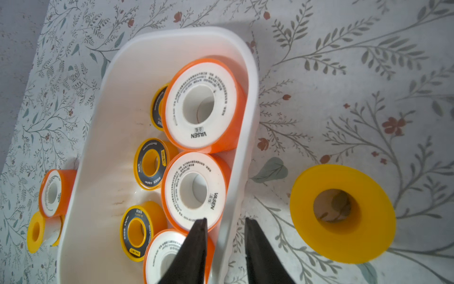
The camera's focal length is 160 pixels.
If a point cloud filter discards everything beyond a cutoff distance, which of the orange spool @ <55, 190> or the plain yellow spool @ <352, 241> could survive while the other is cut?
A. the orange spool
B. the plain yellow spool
B.
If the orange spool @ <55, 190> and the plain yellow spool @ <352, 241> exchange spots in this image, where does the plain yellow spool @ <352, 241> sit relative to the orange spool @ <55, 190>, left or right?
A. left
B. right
A.
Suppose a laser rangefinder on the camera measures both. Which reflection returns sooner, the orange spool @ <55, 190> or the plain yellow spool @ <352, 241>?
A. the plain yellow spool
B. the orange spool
A.
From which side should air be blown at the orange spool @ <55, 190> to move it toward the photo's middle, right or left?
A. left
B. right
A.
